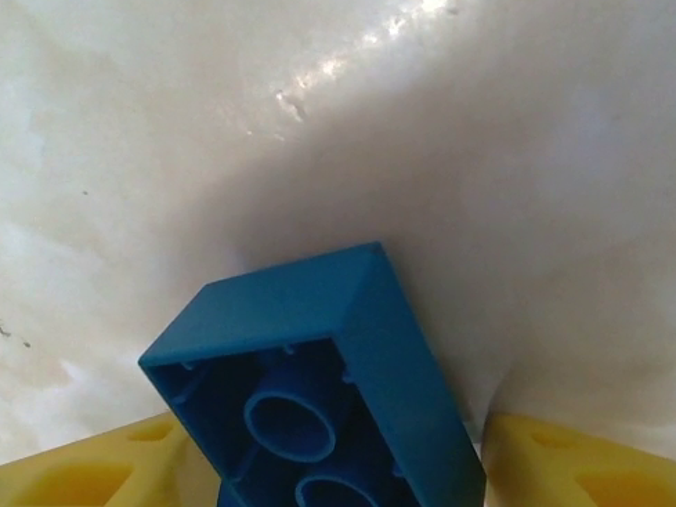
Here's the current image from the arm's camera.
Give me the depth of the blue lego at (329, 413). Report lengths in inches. It's about 2.7 inches away.
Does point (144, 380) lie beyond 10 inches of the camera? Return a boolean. False
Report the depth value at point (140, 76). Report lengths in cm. It's about 7.8 centimeters away.
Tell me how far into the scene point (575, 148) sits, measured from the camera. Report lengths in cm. Roughly 6.4 centimeters.
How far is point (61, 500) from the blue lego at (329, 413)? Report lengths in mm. Around 37 millimeters, point to point.
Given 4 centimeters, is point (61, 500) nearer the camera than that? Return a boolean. False
